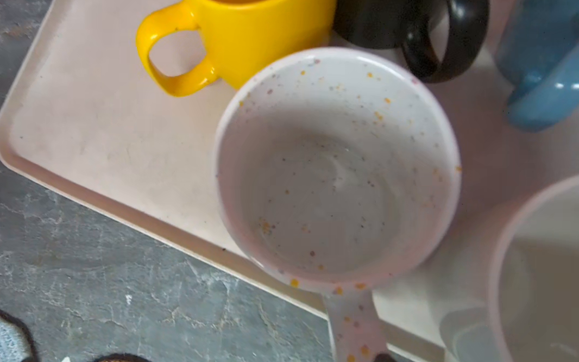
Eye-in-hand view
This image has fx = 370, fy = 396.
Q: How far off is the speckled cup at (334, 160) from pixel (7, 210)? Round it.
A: Around 24 centimetres
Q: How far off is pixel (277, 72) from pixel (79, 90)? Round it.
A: Around 19 centimetres
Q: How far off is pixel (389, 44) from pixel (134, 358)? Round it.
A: Around 25 centimetres
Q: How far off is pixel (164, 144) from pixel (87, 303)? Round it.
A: Around 12 centimetres
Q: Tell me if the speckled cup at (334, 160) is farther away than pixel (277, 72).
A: Yes
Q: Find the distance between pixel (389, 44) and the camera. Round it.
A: Around 25 centimetres
